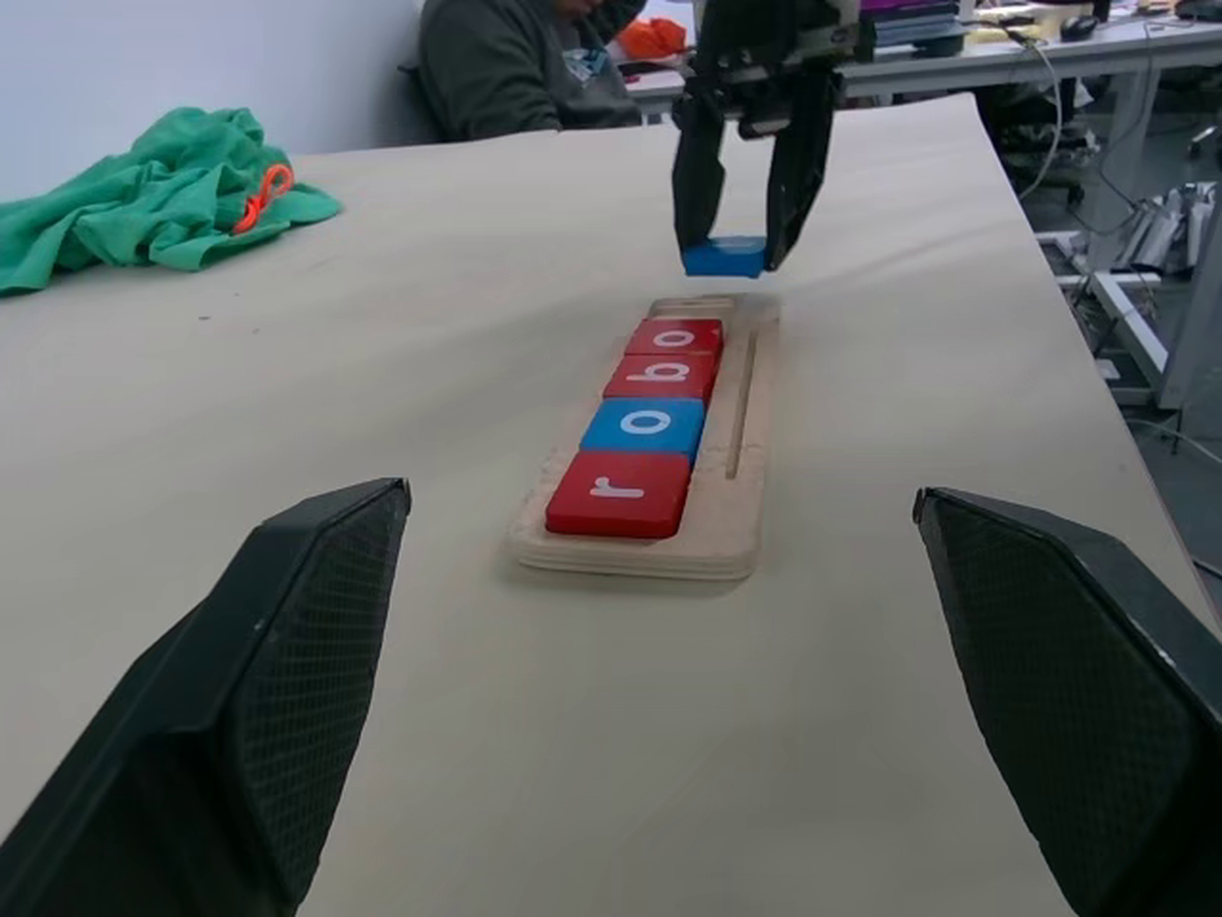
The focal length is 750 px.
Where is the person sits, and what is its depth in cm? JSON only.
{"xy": [518, 67], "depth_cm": 93.5}
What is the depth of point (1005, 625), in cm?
8.1
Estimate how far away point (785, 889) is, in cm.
10.8
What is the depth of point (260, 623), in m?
0.062
